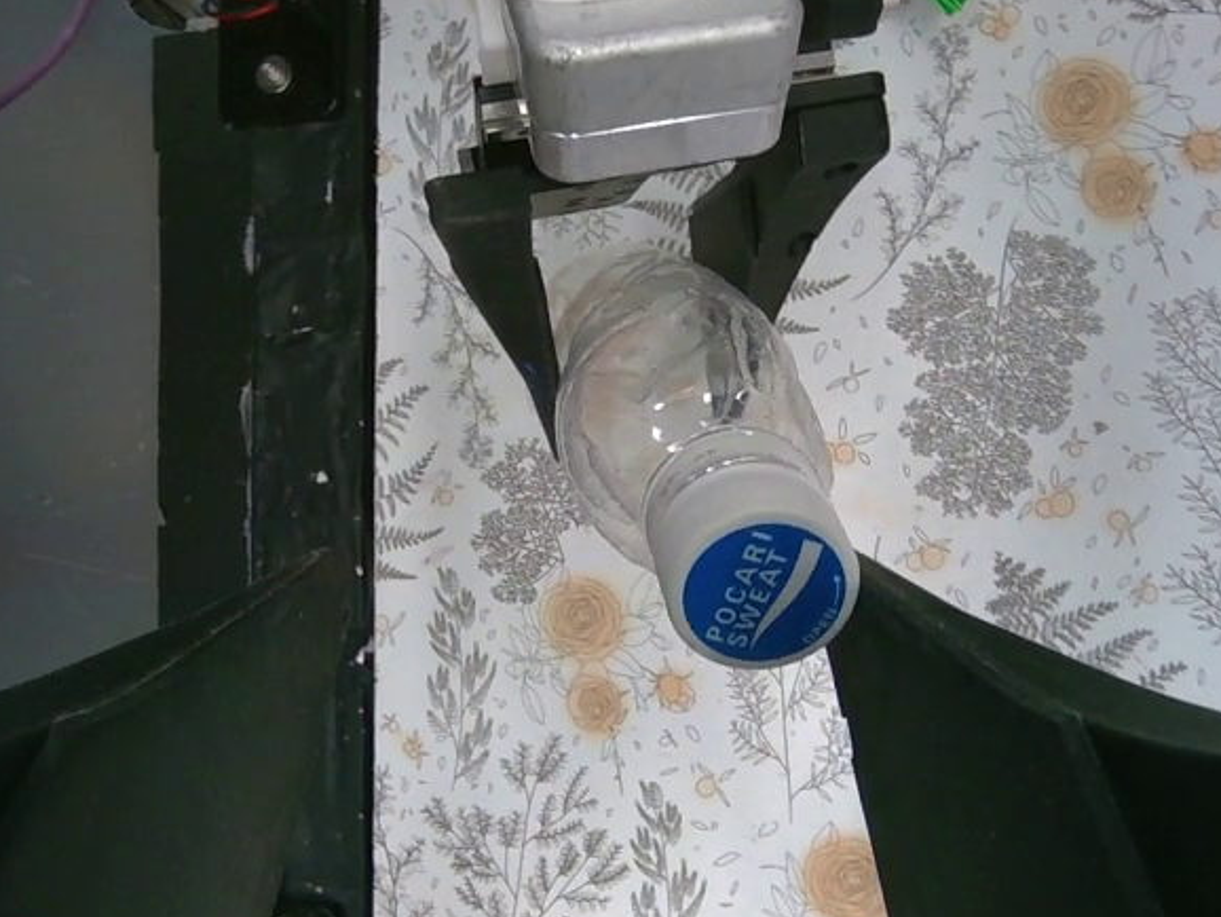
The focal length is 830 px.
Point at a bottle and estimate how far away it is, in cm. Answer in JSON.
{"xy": [685, 400], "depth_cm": 16.1}
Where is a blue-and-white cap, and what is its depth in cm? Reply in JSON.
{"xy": [763, 584], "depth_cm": 12.4}
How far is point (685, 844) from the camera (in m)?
0.392
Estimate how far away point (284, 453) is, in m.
0.435
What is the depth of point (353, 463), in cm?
43.0
